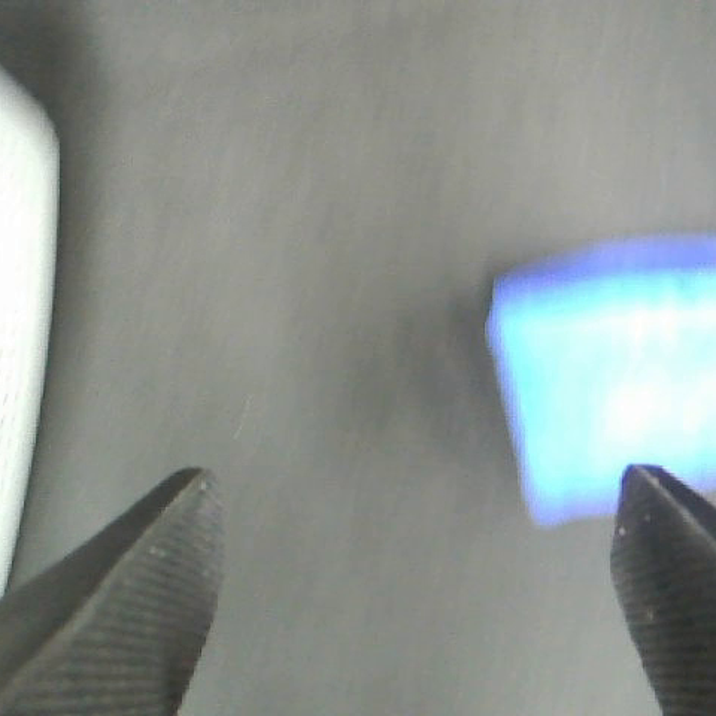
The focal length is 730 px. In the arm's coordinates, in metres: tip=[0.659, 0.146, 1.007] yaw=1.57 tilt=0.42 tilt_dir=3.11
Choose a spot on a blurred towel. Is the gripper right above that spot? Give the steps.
Blurred towel: at (689, 375)
Going straight down, the gripper lands at: (398, 414)
Error right in the image ~ 0.151 m
Error up in the image ~ 0.024 m
Image right, in the arm's axes = (cos(yaw), sin(yaw)) = (cos(1.57), sin(1.57)) = (0.001, 1.000)
Image up, in the arm's axes = (-sin(yaw), cos(yaw)) = (-1.000, 0.001)
Move = error right * image right + error up * image up = 0.151 * (0.001, 1.000) + 0.024 * (-1.000, 0.001) = (-0.024, 0.151) m
New position = tip + move = (0.659, 0.146) + (-0.024, 0.151) = (0.635, 0.297) m
Distance to move = sqrt((-0.024)**2 + 0.151**2) = 0.153 m
Lined up (within 0.02 m)? 0.153 >= 0.02, so no
